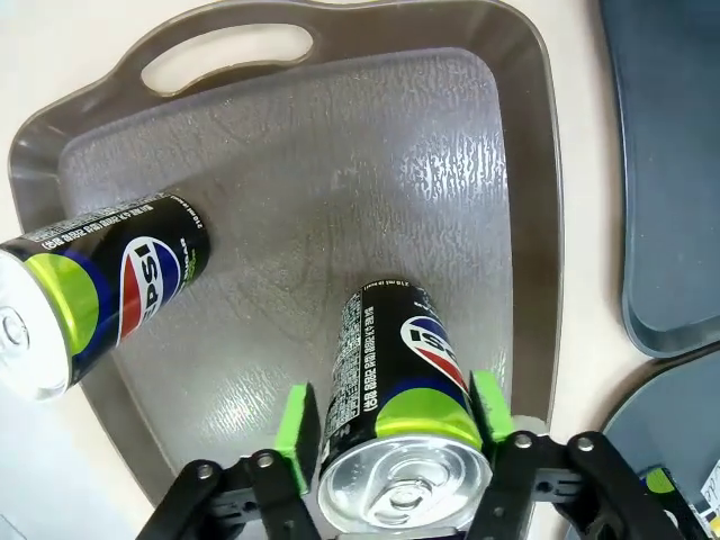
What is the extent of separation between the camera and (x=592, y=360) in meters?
0.232

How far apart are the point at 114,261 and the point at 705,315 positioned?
0.342 meters

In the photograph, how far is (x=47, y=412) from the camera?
25.3 cm

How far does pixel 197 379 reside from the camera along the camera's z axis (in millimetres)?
232

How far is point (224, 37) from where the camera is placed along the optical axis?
15.8 cm

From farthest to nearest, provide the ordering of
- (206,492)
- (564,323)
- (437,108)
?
1. (564,323)
2. (437,108)
3. (206,492)

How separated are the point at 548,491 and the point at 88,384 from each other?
0.259 meters

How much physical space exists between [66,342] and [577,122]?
0.231 metres

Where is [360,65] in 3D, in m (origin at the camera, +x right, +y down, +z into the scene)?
(-0.003, -0.102, 0.165)

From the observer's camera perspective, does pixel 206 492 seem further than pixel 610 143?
No

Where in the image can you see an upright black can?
[394,384]

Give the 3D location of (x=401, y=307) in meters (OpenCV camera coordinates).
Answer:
(0.014, 0.007, 0.166)

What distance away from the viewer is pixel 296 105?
172mm

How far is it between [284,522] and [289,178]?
0.152m

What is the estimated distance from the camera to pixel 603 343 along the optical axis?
0.227 metres

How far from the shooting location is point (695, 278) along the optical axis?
207 millimetres

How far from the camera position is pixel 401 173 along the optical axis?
0.185m

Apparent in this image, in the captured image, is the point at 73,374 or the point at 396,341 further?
the point at 396,341
